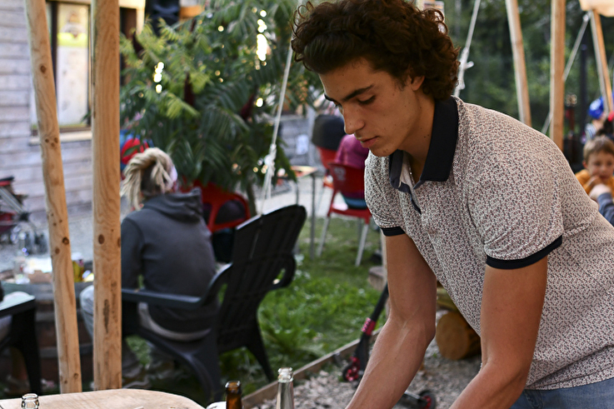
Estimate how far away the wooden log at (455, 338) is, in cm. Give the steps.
Opposite edges: (455, 310), (455, 360)
Real size ~ 28.1 cm
Size in pixels = 360 - 310 = 50 px
Focal length ~ 890 px
Depth = focal length * real size / size in pixels = 890 * 28.1 / 50 = 500.2 cm
